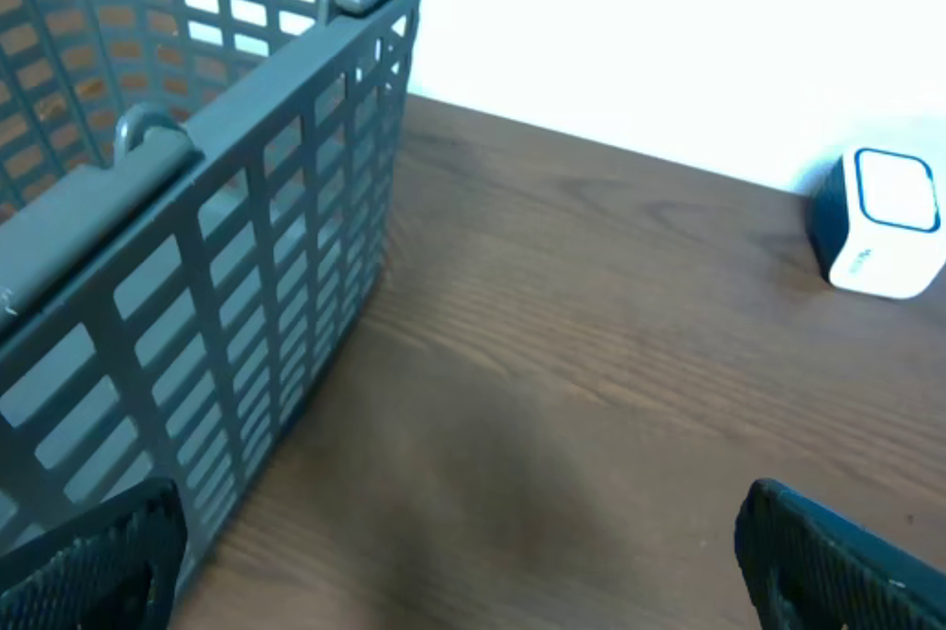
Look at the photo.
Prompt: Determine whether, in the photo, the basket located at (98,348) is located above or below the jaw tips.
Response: above

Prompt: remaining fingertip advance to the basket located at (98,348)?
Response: 5.8 cm

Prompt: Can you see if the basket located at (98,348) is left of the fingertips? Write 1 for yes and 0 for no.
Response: 1

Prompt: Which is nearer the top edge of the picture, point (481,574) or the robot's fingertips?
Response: the robot's fingertips

